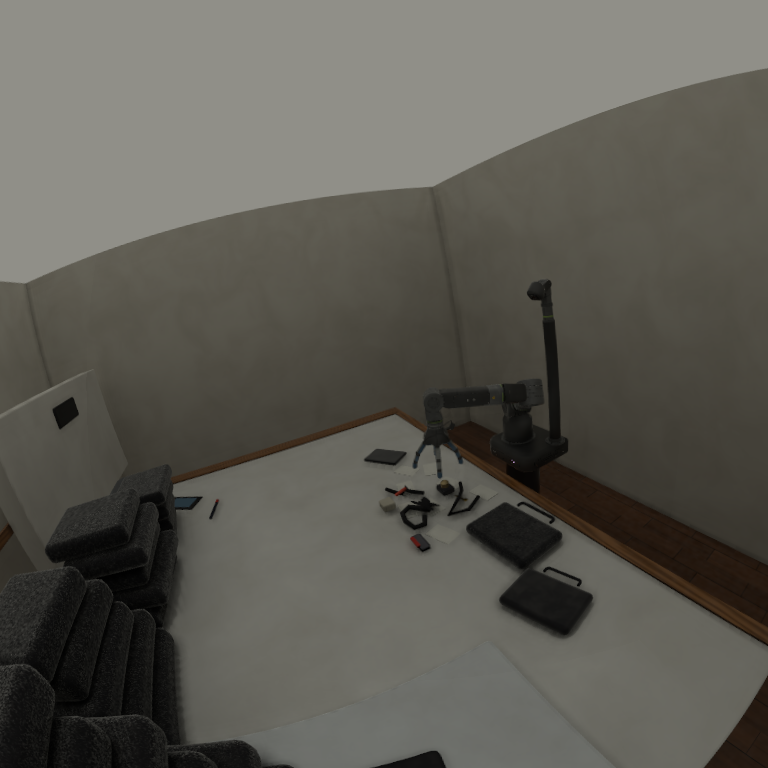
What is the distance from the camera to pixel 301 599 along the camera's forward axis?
1090mm

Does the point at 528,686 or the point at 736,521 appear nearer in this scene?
the point at 528,686

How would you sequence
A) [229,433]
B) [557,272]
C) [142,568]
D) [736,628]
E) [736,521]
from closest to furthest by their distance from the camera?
[736,628] < [142,568] < [736,521] < [557,272] < [229,433]

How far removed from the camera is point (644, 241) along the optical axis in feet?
5.295

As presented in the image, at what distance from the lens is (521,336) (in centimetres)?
286.5

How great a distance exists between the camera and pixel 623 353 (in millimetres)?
1987

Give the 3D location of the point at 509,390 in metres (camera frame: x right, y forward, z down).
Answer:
(0.433, 1.258, 0.022)

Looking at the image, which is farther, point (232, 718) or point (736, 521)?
point (736, 521)

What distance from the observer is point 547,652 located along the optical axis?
2.386ft

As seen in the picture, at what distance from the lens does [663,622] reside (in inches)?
26.24

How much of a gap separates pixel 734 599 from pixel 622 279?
1888 millimetres

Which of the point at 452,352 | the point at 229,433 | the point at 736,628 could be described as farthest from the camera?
the point at 452,352

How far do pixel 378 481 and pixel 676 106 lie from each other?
2413 millimetres

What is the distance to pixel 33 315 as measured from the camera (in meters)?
2.180

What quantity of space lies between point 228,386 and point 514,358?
2.400 metres

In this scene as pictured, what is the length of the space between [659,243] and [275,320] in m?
2.802

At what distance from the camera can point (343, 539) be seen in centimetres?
137.7

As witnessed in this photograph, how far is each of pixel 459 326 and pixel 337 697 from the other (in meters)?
3.374

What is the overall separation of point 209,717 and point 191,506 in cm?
127.8

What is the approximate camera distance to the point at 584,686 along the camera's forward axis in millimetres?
596

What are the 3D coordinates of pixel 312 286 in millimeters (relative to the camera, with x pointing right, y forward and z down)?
(-605, 3097, -825)

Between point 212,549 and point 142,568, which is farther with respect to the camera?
point 212,549

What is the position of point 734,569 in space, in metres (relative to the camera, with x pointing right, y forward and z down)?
(1.908, 1.248, 1.010)
